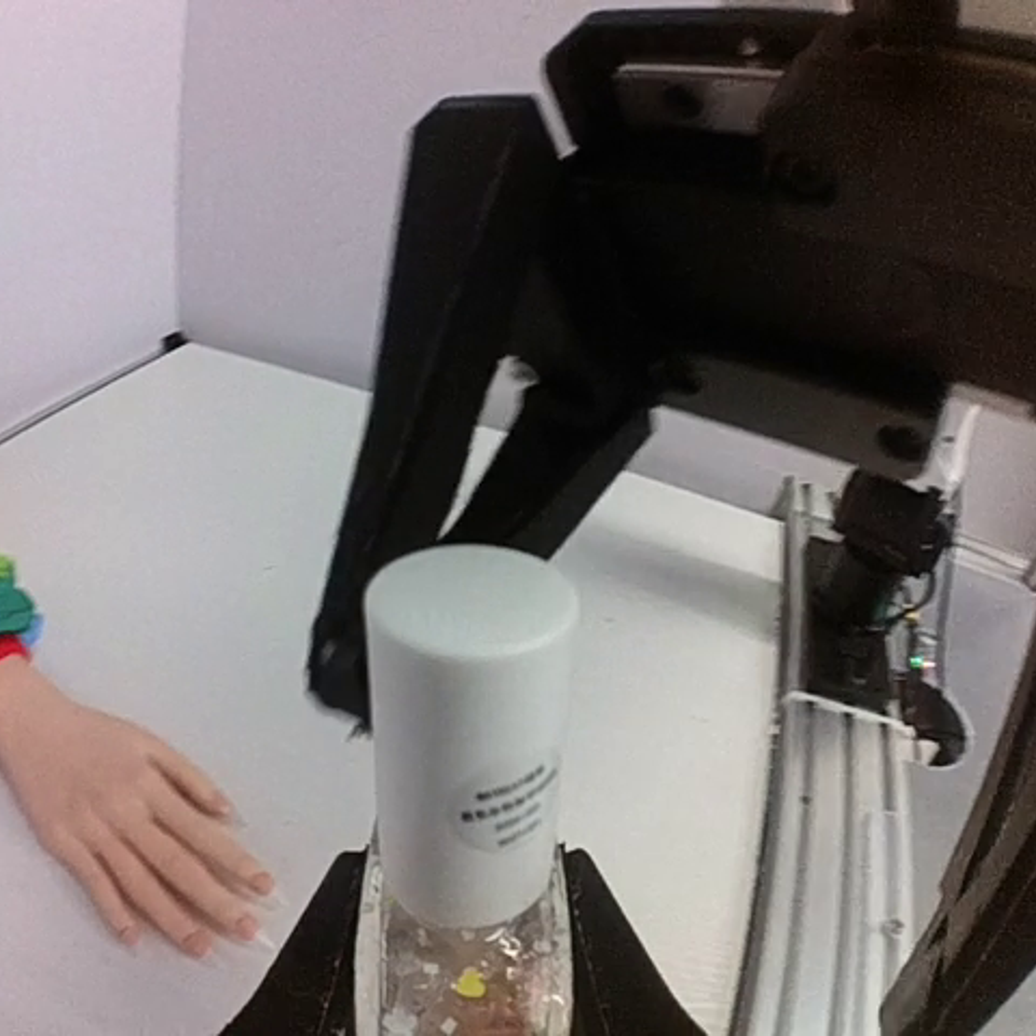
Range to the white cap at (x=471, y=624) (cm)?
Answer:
Estimated at 5.9 cm.
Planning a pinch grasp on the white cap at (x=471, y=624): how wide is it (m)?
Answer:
About 0.017 m, judging by the image.
